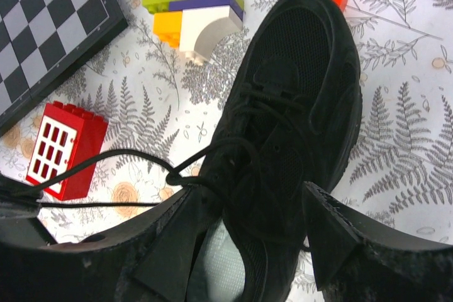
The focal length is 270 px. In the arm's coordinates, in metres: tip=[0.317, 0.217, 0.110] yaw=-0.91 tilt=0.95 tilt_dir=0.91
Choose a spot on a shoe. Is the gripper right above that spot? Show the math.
Shoe: pixel (287, 130)
Where the gripper would land: (258, 185)
Offset right in the picture: about 0.014 m
Offset up in the picture: about 0.033 m
Picture right, in the arm's axes = (cos(yaw), sin(yaw)) = (cos(-0.91), sin(-0.91)) = (0.614, -0.790)
Picture up, in the arm's axes = (-sin(yaw), cos(yaw)) = (0.790, 0.614)
Move = offset right * picture right + offset up * picture up = 0.014 * (0.614, -0.790) + 0.033 * (0.790, 0.614) = (0.035, 0.009) m
Goal = tip + move = (0.317, 0.217) + (0.035, 0.009) = (0.352, 0.226) m
Distance to move = sqrt(0.035^2 + 0.009^2) = 0.036 m
Lined up (within 0.02 m)? 0.036 >= 0.02, so no
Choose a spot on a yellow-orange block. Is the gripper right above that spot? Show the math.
Yellow-orange block: pixel (167, 19)
Where the gripper would land: (258, 185)
Offset right in the picture: about -0.109 m
Offset up in the picture: about 0.150 m
Picture right, in the arm's axes = (cos(yaw), sin(yaw)) = (cos(-0.91), sin(-0.91)) = (0.614, -0.790)
Picture up, in the arm's axes = (-sin(yaw), cos(yaw)) = (0.790, 0.614)
Move = offset right * picture right + offset up * picture up = -0.109 * (0.614, -0.790) + 0.150 * (0.790, 0.614) = (0.052, 0.178) m
Goal = tip + move = (0.317, 0.217) + (0.052, 0.178) = (0.369, 0.395) m
Distance to move = sqrt(0.052^2 + 0.178^2) = 0.185 m
Lined up (within 0.02 m)? 0.185 >= 0.02, so no
